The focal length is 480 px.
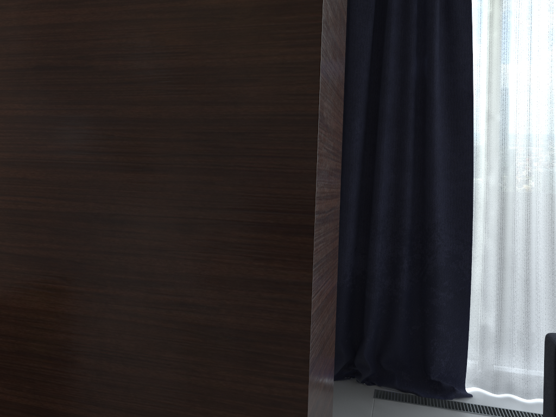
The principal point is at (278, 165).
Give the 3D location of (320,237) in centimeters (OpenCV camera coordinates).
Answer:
(11, 19, 128)

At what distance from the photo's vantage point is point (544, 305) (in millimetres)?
2573

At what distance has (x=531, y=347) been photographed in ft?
8.42

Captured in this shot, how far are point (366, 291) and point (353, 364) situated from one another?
45 centimetres

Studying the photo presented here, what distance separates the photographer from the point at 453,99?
269 centimetres

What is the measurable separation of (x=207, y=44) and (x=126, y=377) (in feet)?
3.05

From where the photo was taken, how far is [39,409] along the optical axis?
1371mm

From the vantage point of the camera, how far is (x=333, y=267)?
5.01 feet

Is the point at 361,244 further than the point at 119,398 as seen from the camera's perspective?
Yes

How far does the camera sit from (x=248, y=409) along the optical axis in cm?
121

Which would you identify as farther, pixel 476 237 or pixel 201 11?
pixel 476 237

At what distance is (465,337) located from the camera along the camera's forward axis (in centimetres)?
263

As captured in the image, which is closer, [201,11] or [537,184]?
[201,11]

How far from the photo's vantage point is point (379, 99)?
2.76m

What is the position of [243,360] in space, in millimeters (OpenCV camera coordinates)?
(-88, 495, 1220)

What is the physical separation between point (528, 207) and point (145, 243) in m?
2.14

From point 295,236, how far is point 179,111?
0.46 m

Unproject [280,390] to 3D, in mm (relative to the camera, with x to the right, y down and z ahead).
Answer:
(7, 559, 1191)

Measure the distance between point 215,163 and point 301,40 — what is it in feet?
1.27

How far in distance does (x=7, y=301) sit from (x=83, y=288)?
263 mm

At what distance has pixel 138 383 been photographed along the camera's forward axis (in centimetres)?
129
